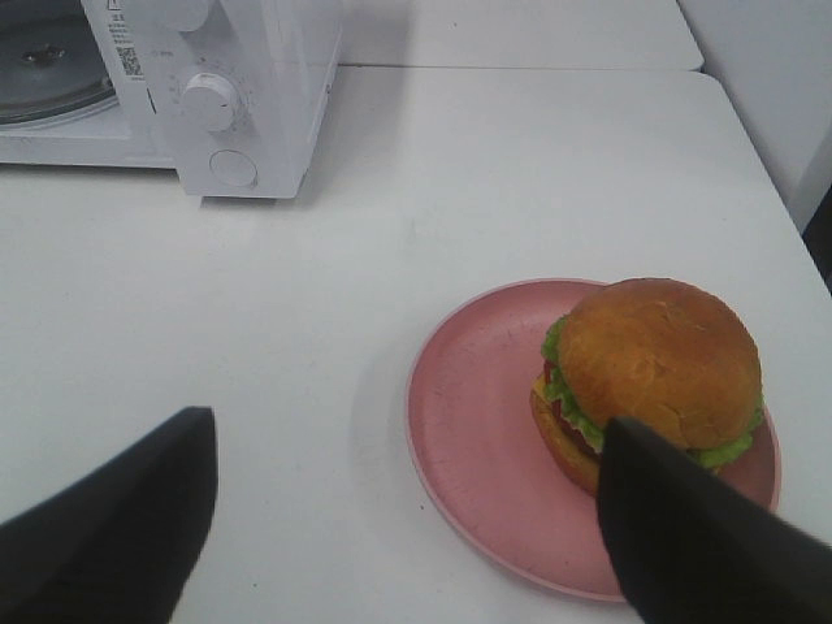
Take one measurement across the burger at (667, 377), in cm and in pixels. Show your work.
Real span ≈ 11.1 cm
Edge pixels: (530, 402), (759, 361)
Apparent span = √((759 - 530)² + (402 - 361)²) = 233 px
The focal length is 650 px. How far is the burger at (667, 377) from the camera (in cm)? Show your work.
Distance from the camera = focal length × real span / apparent span = 650 × 11.1 / 233 = 31.0 cm
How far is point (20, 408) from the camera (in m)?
0.402
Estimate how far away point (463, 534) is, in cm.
32.3
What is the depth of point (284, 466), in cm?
38.3
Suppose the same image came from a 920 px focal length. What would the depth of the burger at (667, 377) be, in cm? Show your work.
Distance from the camera = focal length × real span / apparent span = 920 × 11.1 / 233 = 43.8 cm
